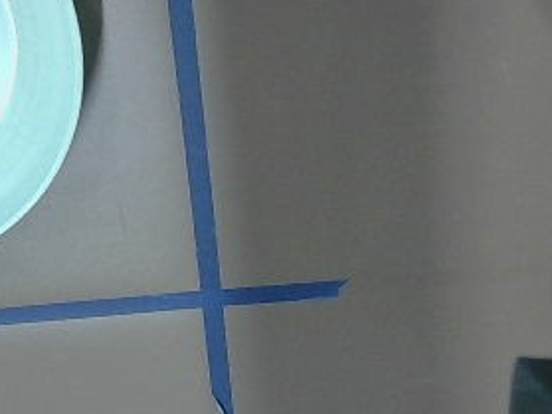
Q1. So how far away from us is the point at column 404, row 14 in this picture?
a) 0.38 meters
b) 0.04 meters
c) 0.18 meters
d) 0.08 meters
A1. a

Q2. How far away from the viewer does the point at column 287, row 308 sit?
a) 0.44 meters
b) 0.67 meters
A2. a

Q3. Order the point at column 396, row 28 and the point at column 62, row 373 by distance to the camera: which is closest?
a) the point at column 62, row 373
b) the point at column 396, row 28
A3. b

